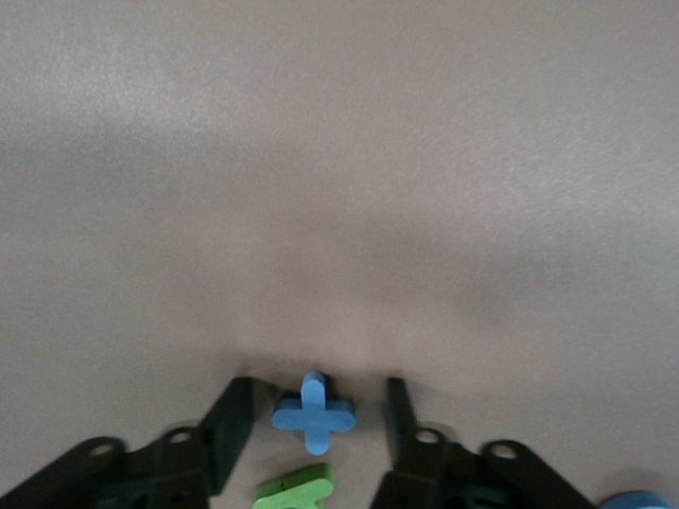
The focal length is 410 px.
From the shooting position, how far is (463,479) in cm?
10.4

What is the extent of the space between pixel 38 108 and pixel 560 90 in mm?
170

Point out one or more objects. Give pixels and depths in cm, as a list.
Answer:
- green letter (294, 490): 15.1 cm

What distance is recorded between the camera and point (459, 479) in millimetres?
104

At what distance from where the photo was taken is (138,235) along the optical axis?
0.141m

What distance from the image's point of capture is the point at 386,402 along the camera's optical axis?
0.497 ft

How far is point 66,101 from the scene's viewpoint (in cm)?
13.3

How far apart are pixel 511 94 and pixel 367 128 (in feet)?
0.157

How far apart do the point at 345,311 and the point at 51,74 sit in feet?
0.405

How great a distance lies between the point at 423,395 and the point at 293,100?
0.113 meters

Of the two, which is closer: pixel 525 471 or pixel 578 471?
pixel 525 471

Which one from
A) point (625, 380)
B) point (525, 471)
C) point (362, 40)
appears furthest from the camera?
point (625, 380)

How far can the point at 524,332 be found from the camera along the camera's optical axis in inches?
5.79

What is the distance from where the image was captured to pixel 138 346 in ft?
0.487

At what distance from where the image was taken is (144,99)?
13.2 centimetres

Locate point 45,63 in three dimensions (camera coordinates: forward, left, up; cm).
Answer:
(13.0, 9.5, 6.3)

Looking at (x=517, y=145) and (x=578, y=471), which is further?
(x=578, y=471)

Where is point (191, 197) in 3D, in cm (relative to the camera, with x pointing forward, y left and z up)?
(13.9, 5.1, 2.1)
